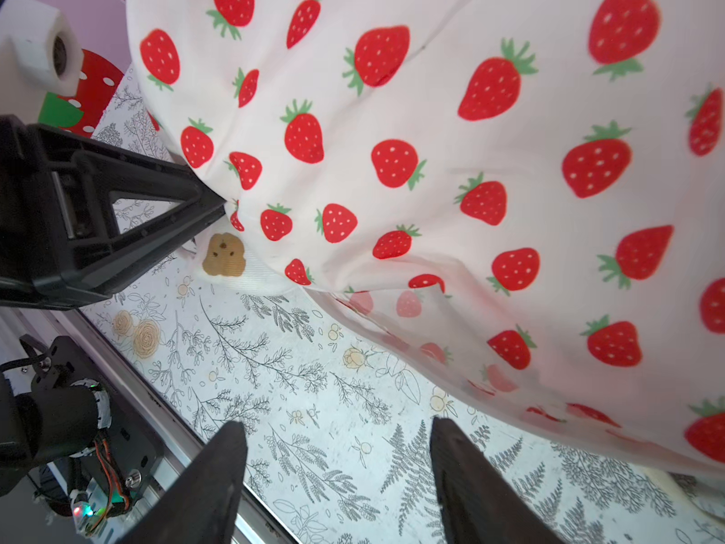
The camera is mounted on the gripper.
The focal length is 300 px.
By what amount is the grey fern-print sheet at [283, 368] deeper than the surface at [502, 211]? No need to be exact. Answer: Around 14cm, I think.
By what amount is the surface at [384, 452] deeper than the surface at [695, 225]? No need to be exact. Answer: Around 14cm, I think.
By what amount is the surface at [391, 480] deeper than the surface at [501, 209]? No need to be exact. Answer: Around 11cm, I think.
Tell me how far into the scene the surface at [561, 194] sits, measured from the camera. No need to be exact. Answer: It's about 12cm away.
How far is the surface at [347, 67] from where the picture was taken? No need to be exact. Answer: Approximately 11cm.
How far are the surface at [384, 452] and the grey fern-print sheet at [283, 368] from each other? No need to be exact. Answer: About 11cm apart.
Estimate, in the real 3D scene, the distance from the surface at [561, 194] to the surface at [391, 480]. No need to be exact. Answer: Best guess: 22cm.
